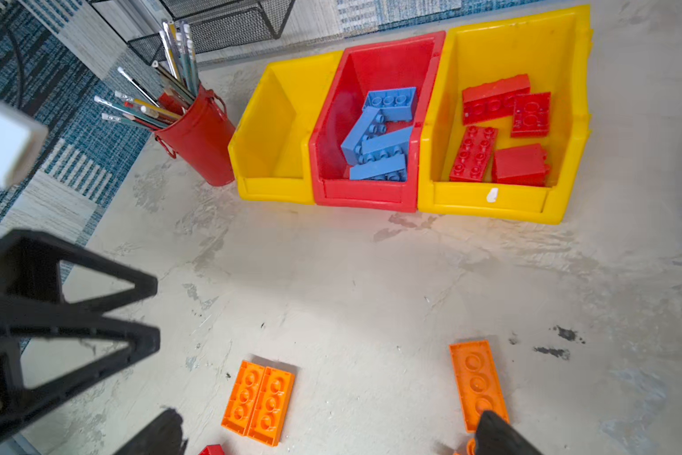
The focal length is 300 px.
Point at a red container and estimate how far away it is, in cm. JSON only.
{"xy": [397, 63], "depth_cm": 35.8}
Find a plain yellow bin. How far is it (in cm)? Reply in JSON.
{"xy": [539, 45], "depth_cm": 29.2}
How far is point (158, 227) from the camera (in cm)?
50.8
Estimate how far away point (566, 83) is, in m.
0.265
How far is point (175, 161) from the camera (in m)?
0.571
